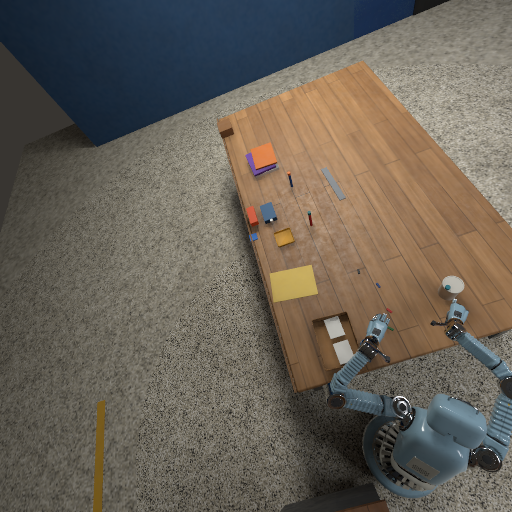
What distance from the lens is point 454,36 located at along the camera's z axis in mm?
3967

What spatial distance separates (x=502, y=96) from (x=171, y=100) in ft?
14.095

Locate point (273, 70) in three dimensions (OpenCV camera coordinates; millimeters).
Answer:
(270, -2867, 4608)

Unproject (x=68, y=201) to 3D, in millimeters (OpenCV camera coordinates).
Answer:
(-2801, -814, 4455)

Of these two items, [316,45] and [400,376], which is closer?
[400,376]

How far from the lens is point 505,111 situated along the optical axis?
3.198m

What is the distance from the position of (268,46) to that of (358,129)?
2728 millimetres

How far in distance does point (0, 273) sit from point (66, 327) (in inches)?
64.87

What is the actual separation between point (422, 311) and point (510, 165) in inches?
88.18

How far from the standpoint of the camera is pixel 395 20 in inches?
174.31

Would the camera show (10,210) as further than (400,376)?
Yes

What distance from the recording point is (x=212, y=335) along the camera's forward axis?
2.859 meters

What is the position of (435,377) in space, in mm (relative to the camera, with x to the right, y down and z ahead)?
(1348, 913, 2240)

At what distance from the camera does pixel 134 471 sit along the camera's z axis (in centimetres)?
247.2

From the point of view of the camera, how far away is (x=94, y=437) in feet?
8.827

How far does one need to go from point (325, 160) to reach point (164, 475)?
9.435 ft

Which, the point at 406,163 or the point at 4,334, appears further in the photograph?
the point at 4,334

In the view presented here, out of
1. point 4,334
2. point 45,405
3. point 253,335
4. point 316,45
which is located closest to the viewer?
point 253,335

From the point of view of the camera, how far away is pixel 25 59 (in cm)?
377.6

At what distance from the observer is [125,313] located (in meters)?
3.239

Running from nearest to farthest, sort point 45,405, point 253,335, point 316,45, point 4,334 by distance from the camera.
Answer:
point 253,335 → point 45,405 → point 4,334 → point 316,45

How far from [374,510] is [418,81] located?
4380 mm

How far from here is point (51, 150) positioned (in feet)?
17.358
